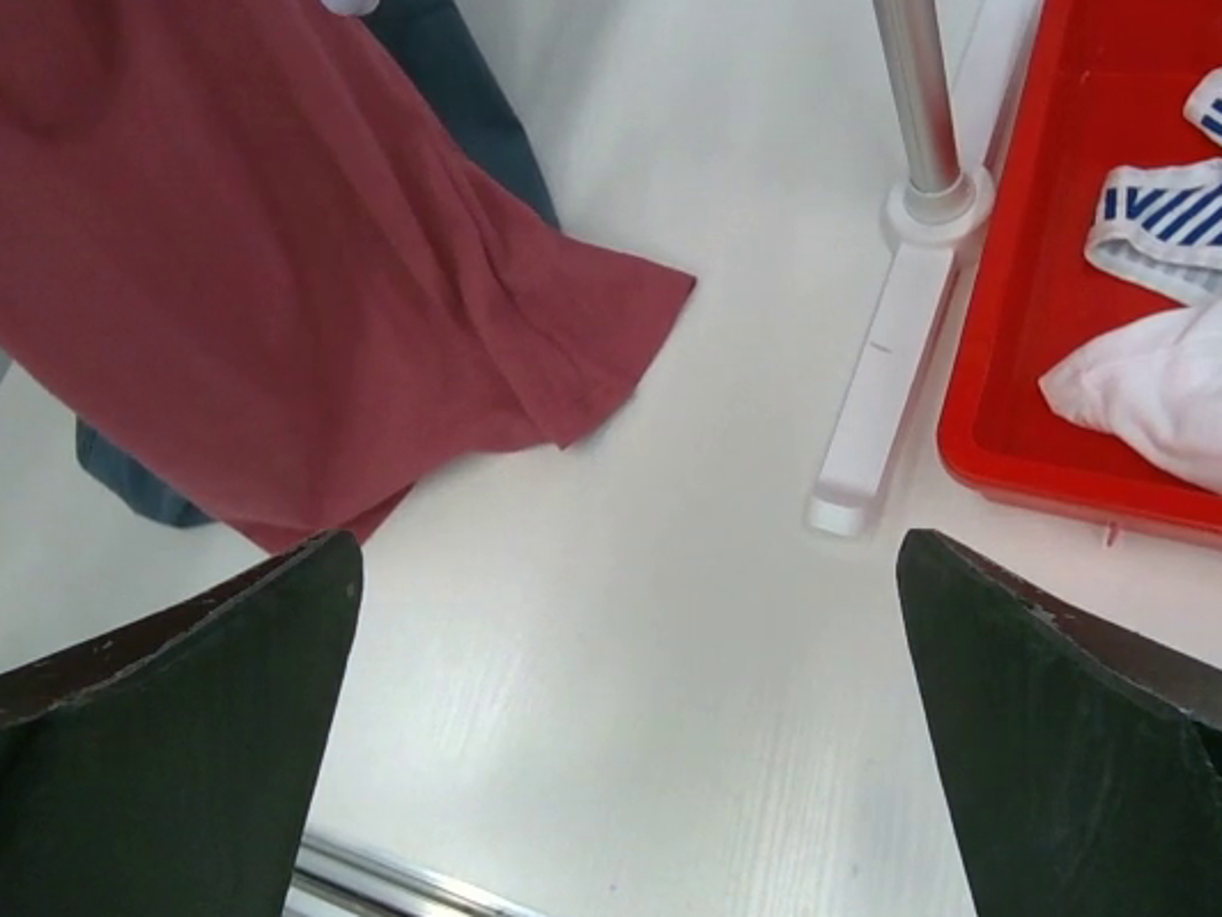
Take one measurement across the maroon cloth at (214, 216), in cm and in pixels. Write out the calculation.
Physical size ≈ 21.1 cm
Opposite edges: (53, 389), (376, 43)
Size in the image = √((376 - 53)² + (389 - 43)²) = 473 px
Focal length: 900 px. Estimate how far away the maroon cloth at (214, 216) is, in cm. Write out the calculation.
Depth = focal length × physical size / size in the image = 900 × 21.1 / 473 = 40.1 cm
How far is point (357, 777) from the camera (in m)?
0.469
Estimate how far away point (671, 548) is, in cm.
46.5
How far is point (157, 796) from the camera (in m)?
0.086
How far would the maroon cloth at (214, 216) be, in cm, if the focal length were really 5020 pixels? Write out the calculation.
Depth = focal length × physical size / size in the image = 5020 × 21.1 / 473 = 223.9 cm
